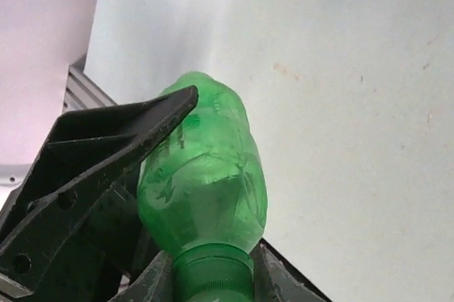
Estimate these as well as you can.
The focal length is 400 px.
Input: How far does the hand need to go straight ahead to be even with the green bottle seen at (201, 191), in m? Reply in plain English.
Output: The fingertips would come level with the green bottle seen at (201, 191) after a forward move of 0.026 meters.
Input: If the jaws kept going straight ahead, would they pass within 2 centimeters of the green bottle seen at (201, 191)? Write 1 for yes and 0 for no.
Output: 1
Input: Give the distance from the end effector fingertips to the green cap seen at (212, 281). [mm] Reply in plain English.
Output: Right now, the green cap seen at (212, 281) is 22 millimeters from the gripper tips.
